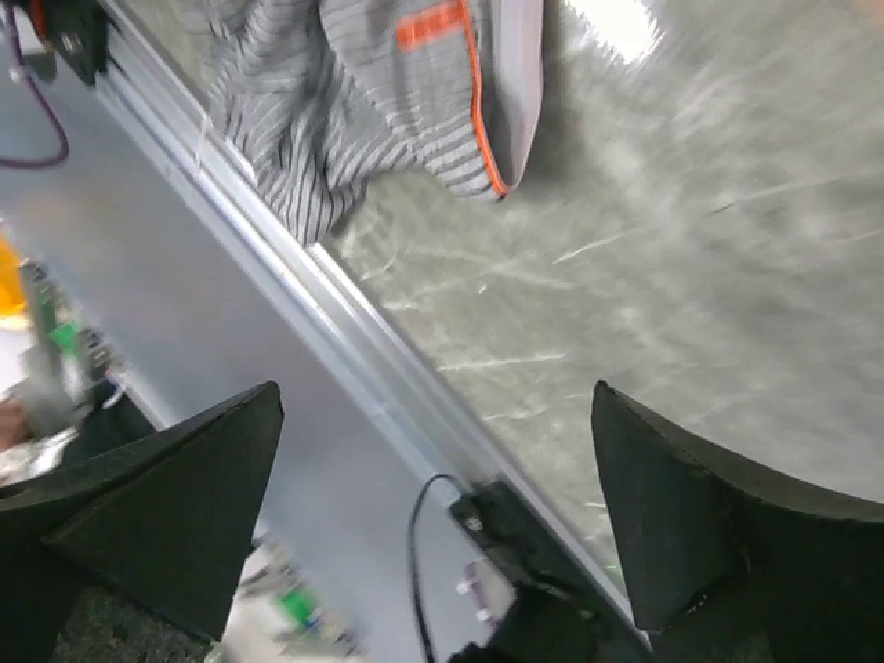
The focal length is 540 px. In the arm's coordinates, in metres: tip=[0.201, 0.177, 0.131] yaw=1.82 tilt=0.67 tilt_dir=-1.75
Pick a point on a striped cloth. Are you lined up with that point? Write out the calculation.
Striped cloth: at (333, 93)
Where the gripper would land, going straight down: (612, 236)
Offset right in the image ≈ -0.153 m
Offset up in the image ≈ 0.040 m
Image right, in the arm's axes = (cos(yaw), sin(yaw)) = (cos(1.82), sin(1.82)) = (-0.247, 0.969)
Image up, in the arm's axes = (-sin(yaw), cos(yaw)) = (-0.969, -0.247)
Move = offset right × image right + offset up × image up = -0.153 × (-0.247, 0.969) + 0.040 × (-0.969, -0.247) = (-0.001, -0.158) m
Target = tip + move = (0.201, 0.177) + (-0.001, -0.158) = (0.200, 0.019) m
Length of the move = √((-0.001)² + (-0.158)²) = 0.158 m
Lined up (within 0.02 m)? 0.158 ≥ 0.02, so no
